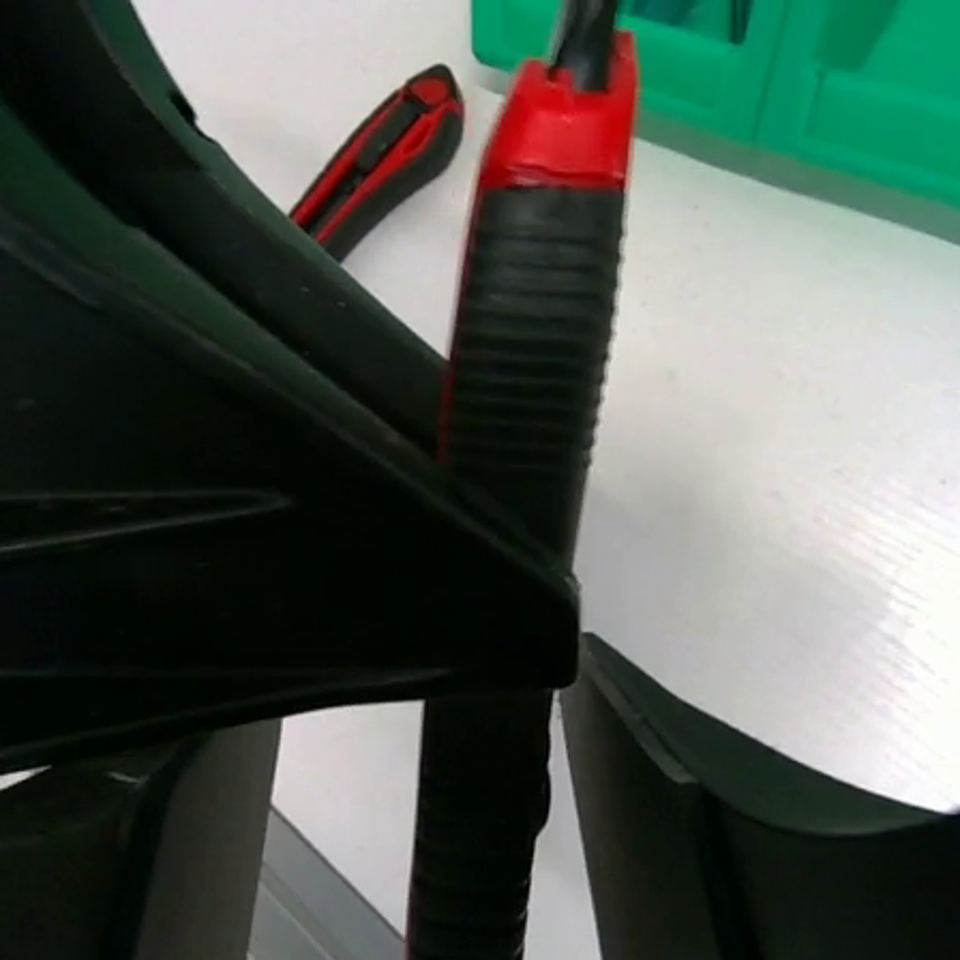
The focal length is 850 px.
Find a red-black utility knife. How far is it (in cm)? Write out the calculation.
Location: (403, 144)
Endpoints: (356, 129), (417, 190)
Apparent size = sqrt((417 - 356)^2 + (190 - 129)^2) = 86 px
Physical size ≈ 3.9 cm
Depth = focal length * physical size / apparent size = 850 * 3.9 / 86 = 38.5 cm
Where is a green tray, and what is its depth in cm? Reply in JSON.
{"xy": [907, 101], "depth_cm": 24.1}
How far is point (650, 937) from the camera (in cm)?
9.2
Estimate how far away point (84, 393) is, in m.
0.083
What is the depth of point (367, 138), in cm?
36.0
